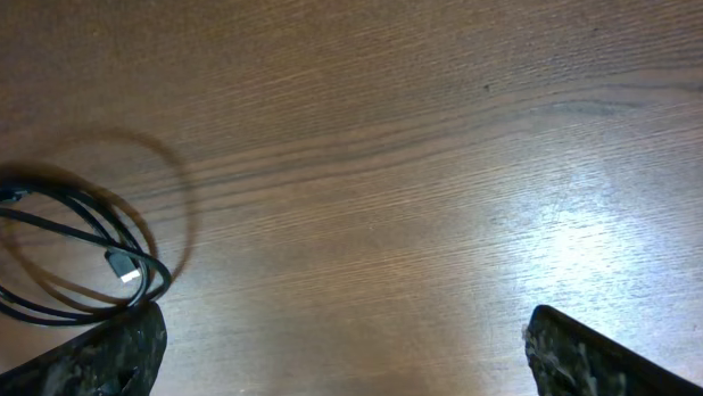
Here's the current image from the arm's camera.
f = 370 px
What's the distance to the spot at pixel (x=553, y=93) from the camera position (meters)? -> 0.22 meters
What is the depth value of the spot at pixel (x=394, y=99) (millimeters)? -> 224 millimeters
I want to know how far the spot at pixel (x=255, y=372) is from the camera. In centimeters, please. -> 32 centimeters
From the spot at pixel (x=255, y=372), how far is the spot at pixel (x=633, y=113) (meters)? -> 0.34 meters
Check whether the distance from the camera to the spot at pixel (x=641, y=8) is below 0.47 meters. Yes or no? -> yes
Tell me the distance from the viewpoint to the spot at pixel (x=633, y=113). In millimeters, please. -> 221 millimeters
